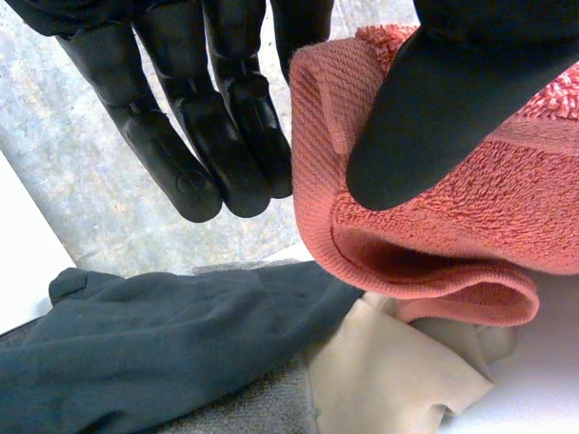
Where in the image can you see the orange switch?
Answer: This photo doesn't show any orange switch.
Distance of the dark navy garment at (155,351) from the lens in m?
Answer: 0.232 m
